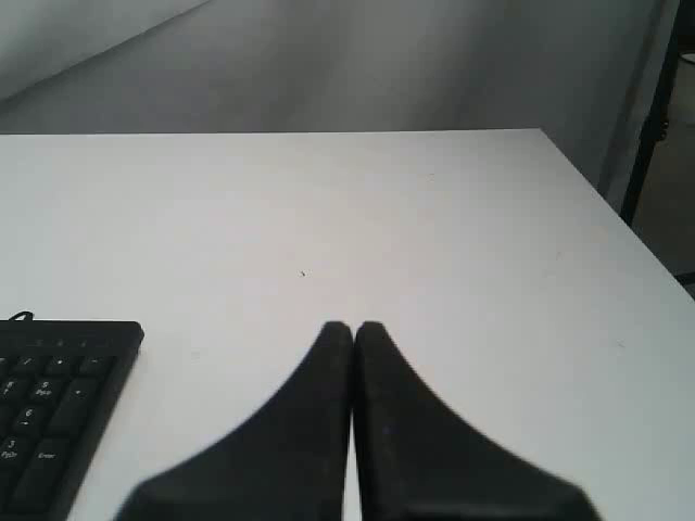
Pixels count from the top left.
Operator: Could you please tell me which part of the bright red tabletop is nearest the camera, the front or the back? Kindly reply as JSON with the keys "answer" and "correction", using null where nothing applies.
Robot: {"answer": "front", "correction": "The tabletop is white, not bright red."}
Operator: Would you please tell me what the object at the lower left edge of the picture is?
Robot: It is a black keyboard, only partly in view.
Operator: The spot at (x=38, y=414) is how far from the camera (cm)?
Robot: 29.2 centimetres
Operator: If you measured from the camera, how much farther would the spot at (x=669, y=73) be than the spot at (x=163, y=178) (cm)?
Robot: 26.6 centimetres
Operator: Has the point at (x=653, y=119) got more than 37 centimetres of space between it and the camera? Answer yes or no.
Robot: Yes
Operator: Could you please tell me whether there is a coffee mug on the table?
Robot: No, there is no coffee mug on the table.
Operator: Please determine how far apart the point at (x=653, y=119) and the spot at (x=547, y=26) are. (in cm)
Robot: 22.8 centimetres
